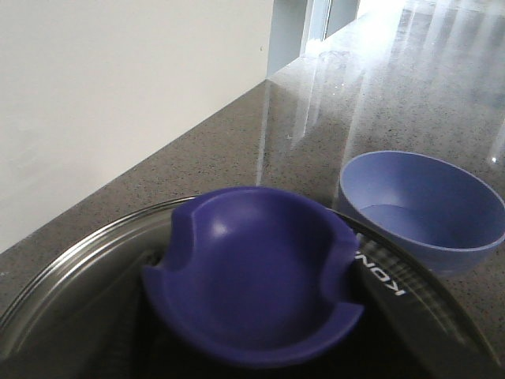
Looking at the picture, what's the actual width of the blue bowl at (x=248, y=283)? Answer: Around 5.5 cm.
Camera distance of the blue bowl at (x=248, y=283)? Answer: Around 10.7 cm.
